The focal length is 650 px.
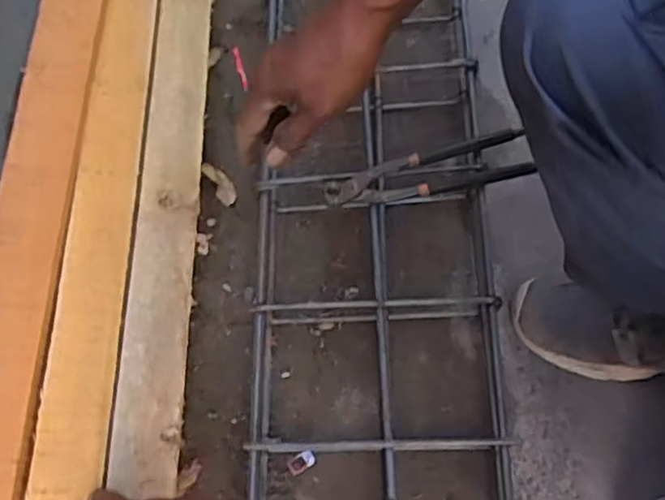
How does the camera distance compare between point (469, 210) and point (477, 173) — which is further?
point (469, 210)

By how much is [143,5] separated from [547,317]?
1.751ft

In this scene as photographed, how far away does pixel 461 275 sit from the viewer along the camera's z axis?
708mm

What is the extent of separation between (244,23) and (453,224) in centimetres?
38.9

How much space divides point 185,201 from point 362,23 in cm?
26.9

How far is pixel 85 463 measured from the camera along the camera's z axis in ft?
1.684

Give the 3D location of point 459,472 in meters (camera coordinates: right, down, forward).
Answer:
(0.124, 0.217, 0.633)

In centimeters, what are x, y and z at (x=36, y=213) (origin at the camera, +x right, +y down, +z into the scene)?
(-25.3, -3.1, 55.6)

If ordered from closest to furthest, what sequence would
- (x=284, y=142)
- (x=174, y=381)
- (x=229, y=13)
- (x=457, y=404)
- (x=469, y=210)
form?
(x=284, y=142) → (x=174, y=381) → (x=457, y=404) → (x=469, y=210) → (x=229, y=13)

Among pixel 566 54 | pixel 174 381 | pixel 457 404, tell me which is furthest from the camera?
pixel 457 404

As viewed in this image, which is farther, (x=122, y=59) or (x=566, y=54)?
(x=122, y=59)

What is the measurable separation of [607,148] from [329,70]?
18.7 cm

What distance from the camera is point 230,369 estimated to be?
680 millimetres

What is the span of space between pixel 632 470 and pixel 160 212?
53.3cm

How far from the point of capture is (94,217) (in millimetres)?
591

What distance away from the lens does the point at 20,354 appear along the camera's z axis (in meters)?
0.513

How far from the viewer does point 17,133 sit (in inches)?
22.60

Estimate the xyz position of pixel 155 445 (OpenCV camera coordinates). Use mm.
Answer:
(-145, 159, 529)

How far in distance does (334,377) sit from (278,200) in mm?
212

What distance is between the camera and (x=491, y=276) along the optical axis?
0.713 m

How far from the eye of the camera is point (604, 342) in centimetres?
64.0

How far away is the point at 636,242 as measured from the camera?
46.4 cm

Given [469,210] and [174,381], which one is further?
[469,210]
